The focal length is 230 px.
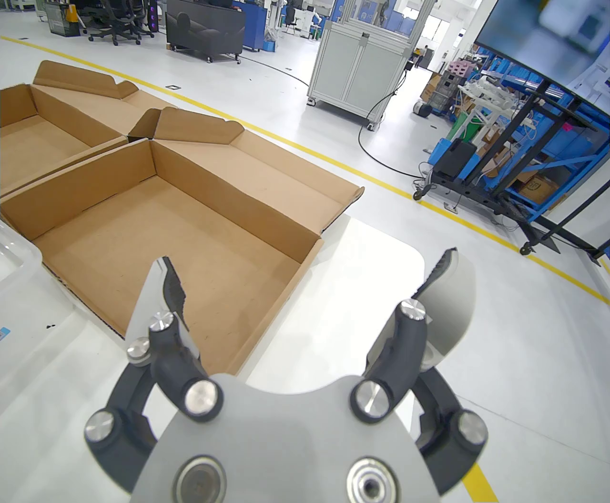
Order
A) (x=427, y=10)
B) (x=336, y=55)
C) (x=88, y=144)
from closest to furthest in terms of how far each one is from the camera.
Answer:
(x=88, y=144) < (x=427, y=10) < (x=336, y=55)

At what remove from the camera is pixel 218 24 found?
113.39 inches

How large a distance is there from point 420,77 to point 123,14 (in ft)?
18.959

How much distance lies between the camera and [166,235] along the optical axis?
0.333m

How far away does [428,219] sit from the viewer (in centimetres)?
161.9

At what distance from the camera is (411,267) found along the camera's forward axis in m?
0.411

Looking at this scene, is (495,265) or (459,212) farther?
(459,212)

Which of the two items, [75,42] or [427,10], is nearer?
[427,10]

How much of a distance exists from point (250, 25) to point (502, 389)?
5.639 metres

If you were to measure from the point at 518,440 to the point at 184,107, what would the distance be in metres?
2.926

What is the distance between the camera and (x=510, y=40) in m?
1.072

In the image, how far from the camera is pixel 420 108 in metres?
3.479

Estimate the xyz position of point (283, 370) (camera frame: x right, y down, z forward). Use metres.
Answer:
(-0.016, 0.146, 0.256)

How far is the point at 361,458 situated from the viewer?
0.047 meters

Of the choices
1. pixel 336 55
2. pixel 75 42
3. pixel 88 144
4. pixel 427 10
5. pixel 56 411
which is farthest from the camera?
pixel 75 42

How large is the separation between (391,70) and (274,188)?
2.500 meters

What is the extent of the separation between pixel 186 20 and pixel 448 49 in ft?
16.461

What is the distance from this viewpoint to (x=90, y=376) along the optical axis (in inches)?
8.31

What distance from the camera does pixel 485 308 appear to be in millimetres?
1166

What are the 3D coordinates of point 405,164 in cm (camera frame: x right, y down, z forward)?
(106.3, -76.0, 217.8)

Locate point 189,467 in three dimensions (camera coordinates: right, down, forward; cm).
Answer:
(-2.3, 4.8, 4.5)

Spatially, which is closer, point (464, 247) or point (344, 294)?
point (344, 294)

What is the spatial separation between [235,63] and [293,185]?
405.1cm
